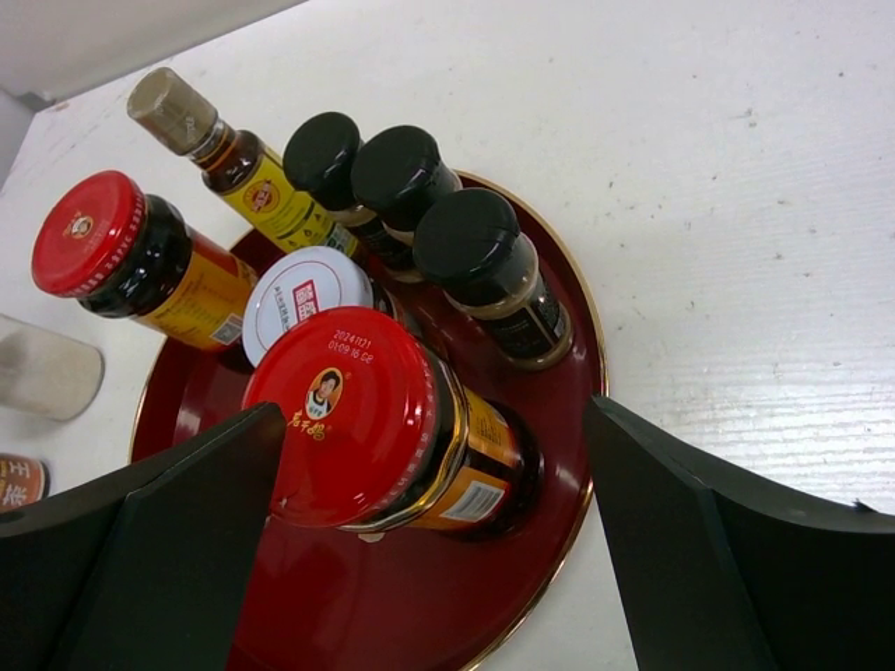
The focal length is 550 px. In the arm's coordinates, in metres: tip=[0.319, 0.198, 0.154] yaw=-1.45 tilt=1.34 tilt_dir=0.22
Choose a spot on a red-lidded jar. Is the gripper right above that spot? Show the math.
Red-lidded jar: pixel (393, 446)
Where the gripper would land: (434, 413)
Error right in the image ≈ -0.009 m
Error up in the image ≈ -0.010 m
Image right, in the arm's axes = (cos(yaw), sin(yaw)) = (cos(-1.45), sin(-1.45)) = (0.121, -0.993)
Image up, in the arm's axes = (-sin(yaw), cos(yaw)) = (0.993, 0.121)
Move = error right · image right + error up · image up = -0.009 · (0.121, -0.993) + (-0.010) · (0.993, 0.121) = (-0.011, 0.008) m
Target = tip + move = (0.319, 0.198) + (-0.011, 0.008) = (0.308, 0.206) m
Distance to move = √((-0.011)² + 0.008²) = 0.014 m
Lined up (within 0.02 m)? 0.014 < 0.02, so yes
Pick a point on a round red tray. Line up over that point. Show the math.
Round red tray: pixel (417, 600)
Where the gripper would land: (434, 413)
Error right in the image ≈ -0.074 m
Error up in the image ≈ -0.045 m
Image right, in the arm's axes = (cos(yaw), sin(yaw)) = (cos(-1.45), sin(-1.45)) = (0.121, -0.993)
Image up, in the arm's axes = (-sin(yaw), cos(yaw)) = (0.993, 0.121)
Move = error right · image right + error up · image up = -0.074 · (0.121, -0.993) + (-0.045) · (0.993, 0.121) = (-0.054, 0.068) m
Target = tip + move = (0.319, 0.198) + (-0.054, 0.068) = (0.265, 0.266) m
Distance to move = √((-0.054)² + 0.068²) = 0.087 m
Lined up before the move (within 0.02 m)? 0.087 ≥ 0.02, so no
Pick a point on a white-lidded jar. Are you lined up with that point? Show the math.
White-lidded jar: pixel (312, 280)
Where the gripper would land: (434, 413)
Error right in the image ≈ -0.071 m
Error up in the image ≈ 0.078 m
Image right, in the arm's axes = (cos(yaw), sin(yaw)) = (cos(-1.45), sin(-1.45)) = (0.121, -0.993)
Image up, in the arm's axes = (-sin(yaw), cos(yaw)) = (0.993, 0.121)
Move = error right · image right + error up · image up = -0.071 · (0.121, -0.993) + 0.078 · (0.993, 0.121) = (0.069, 0.080) m
Target = tip + move = (0.319, 0.198) + (0.069, 0.080) = (0.388, 0.278) m
Distance to move = √(0.069² + 0.080²) = 0.106 m
Lined up (within 0.02 m)? 0.106 ≥ 0.02, so no
